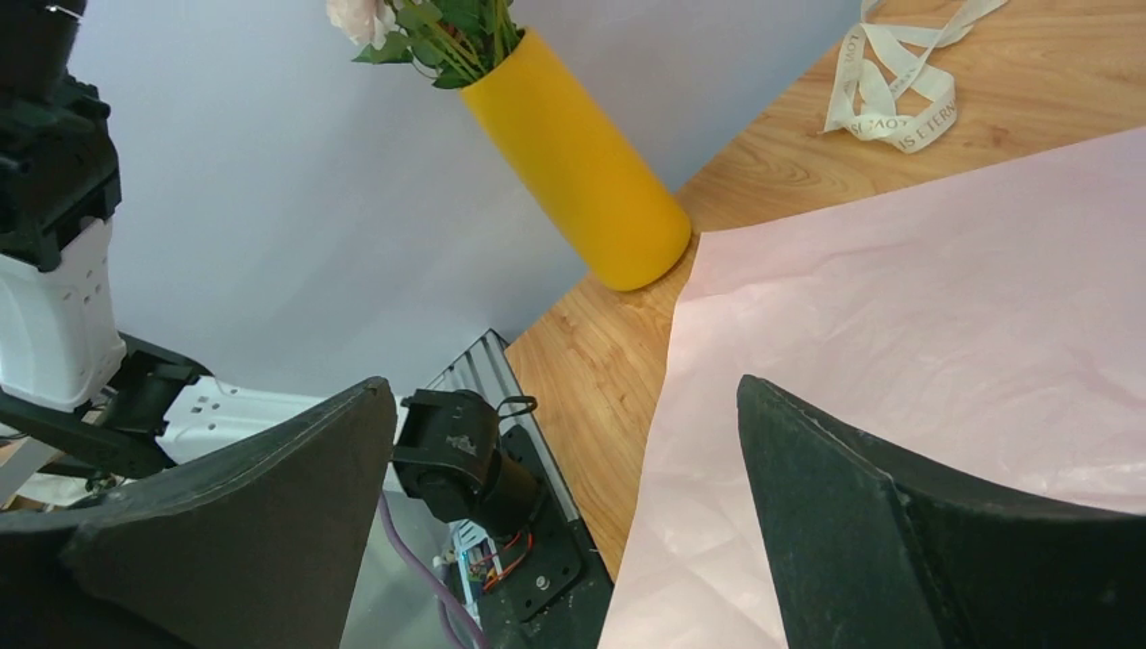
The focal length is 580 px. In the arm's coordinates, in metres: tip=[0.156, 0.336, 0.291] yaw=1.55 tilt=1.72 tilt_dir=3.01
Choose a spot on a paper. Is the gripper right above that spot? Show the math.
Paper: pixel (933, 304)
Where the gripper would land: below the image
Offset right in the image ≈ 0.125 m
Offset up in the image ≈ 0.219 m
Image right, in the arm's axes = (cos(yaw), sin(yaw)) = (cos(1.55), sin(1.55)) = (0.021, 1.000)
Image up, in the arm's axes = (-sin(yaw), cos(yaw)) = (-1.000, 0.021)
Move = offset right × image right + offset up × image up = 0.125 × (0.021, 1.000) + 0.219 × (-1.000, 0.021) = (-0.216, 0.130) m
Goal = tip + move = (0.156, 0.336) + (-0.216, 0.130) = (-0.060, 0.466) m
Distance to move = √((-0.216)² + 0.130²) = 0.252 m
Lined up (within 0.02 m)? 0.252 ≥ 0.02, so no
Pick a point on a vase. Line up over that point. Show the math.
Vase: pixel (607, 202)
Where the gripper would land: below the image
Offset right in the image ≈ -0.064 m
Offset up in the image ≈ 0.410 m
Image right, in the arm's axes = (cos(yaw), sin(yaw)) = (cos(1.55), sin(1.55)) = (0.021, 1.000)
Image up, in the arm's axes = (-sin(yaw), cos(yaw)) = (-1.000, 0.021)
Move = offset right × image right + offset up × image up = -0.064 × (0.021, 1.000) + 0.410 × (-1.000, 0.021) = (-0.411, -0.055) m
Goal = tip + move = (0.156, 0.336) + (-0.411, -0.055) = (-0.255, 0.281) m
Distance to move = √((-0.411)² + (-0.055)²) = 0.415 m
Lined up to begin with (within 0.02 m)? 0.415 ≥ 0.02, so no
